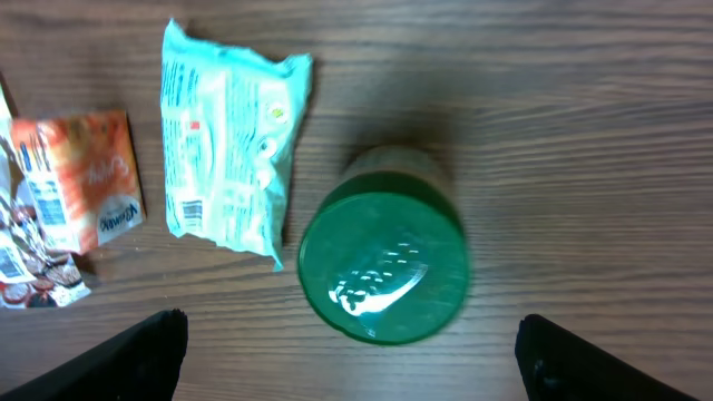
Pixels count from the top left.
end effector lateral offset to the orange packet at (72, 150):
Left by 147 mm
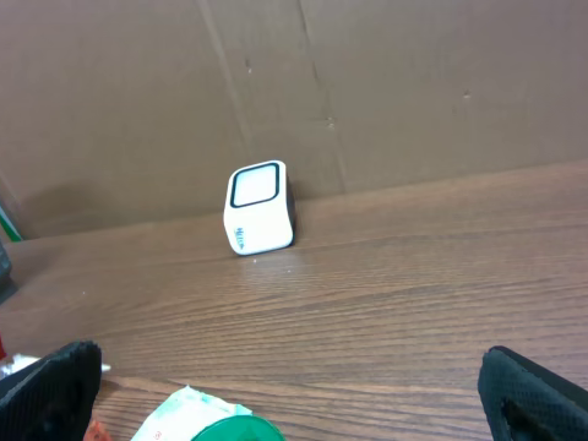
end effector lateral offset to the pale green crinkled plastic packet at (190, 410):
Left by 76 mm
